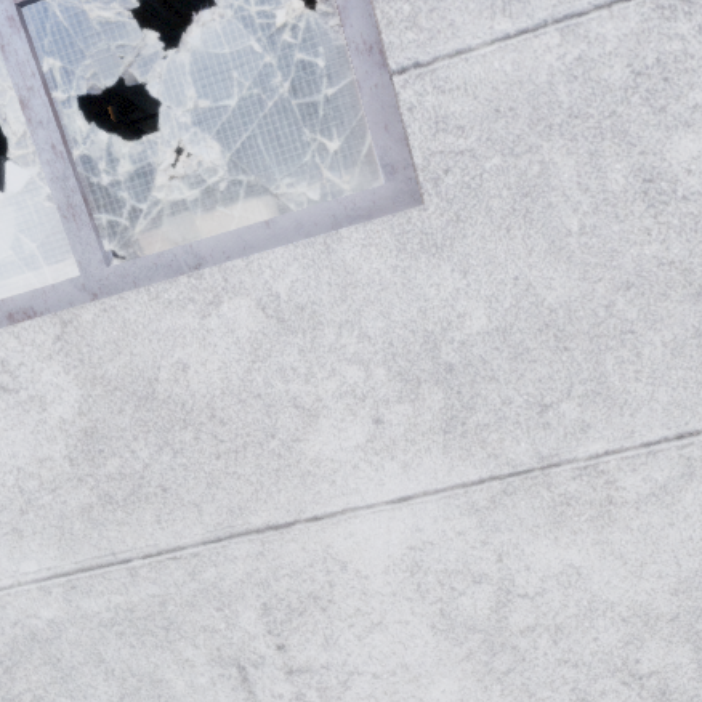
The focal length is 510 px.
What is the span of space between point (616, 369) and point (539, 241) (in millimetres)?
493

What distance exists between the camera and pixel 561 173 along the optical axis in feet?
5.20

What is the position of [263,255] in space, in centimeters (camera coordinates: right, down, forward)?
(-29, -32, 164)

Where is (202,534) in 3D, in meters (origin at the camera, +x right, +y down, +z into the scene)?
(-0.55, 0.66, 1.92)

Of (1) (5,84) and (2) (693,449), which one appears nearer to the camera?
(2) (693,449)

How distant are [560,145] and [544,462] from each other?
1034 millimetres

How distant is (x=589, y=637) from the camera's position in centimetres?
204

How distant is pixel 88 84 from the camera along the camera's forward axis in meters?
9.29

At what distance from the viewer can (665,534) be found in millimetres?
1927

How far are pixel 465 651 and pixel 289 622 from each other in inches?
25.5

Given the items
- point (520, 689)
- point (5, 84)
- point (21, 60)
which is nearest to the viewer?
point (21, 60)

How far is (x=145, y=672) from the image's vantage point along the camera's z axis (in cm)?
208

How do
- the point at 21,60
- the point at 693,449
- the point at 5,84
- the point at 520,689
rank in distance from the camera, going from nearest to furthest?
the point at 21,60 < the point at 693,449 < the point at 520,689 < the point at 5,84

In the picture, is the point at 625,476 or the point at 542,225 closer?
the point at 542,225

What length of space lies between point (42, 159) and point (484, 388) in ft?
5.52

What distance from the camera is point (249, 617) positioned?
2.01 meters

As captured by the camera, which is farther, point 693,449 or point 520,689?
point 520,689

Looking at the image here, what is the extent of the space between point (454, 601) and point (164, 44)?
10.0m

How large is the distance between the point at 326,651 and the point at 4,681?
130 centimetres

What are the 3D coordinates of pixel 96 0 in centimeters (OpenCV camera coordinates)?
(-343, -473, 612)

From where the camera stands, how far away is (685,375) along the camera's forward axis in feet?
5.81

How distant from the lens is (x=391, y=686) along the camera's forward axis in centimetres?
210

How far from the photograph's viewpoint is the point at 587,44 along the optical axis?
1.48 meters
